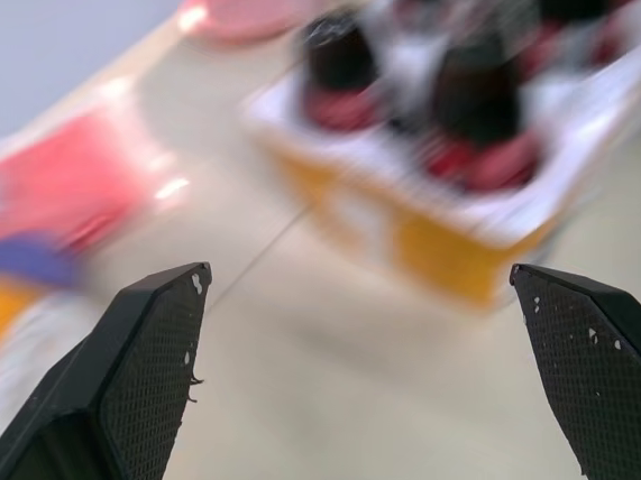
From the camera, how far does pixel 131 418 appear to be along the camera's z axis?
0.06m

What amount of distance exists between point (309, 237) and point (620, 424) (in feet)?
0.72

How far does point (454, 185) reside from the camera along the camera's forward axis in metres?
0.17

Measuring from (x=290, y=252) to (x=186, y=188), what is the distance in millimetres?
102

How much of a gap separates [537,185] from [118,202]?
27.3 centimetres

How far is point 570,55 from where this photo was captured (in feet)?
0.64

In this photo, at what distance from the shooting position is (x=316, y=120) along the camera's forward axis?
8.04 inches

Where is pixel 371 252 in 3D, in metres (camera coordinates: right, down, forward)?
(0.028, 0.007, 0.250)

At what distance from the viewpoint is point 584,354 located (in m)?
0.07

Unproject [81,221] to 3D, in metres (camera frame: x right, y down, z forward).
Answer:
(-0.162, -0.013, 0.299)

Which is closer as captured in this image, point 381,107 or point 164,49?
point 381,107

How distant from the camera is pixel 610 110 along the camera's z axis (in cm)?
17.4

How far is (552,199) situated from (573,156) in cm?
2.1

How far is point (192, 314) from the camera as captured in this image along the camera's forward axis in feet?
0.29

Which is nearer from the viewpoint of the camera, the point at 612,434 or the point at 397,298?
the point at 612,434

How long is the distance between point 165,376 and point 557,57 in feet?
0.68

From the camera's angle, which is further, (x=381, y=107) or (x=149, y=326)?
(x=381, y=107)

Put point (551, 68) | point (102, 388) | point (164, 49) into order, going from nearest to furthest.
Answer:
point (102, 388)
point (551, 68)
point (164, 49)

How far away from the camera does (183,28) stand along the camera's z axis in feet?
1.50

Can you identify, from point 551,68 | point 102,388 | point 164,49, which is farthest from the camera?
point 164,49

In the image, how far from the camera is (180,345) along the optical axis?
83mm

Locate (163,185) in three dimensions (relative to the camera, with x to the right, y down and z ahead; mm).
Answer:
(-116, -40, 327)
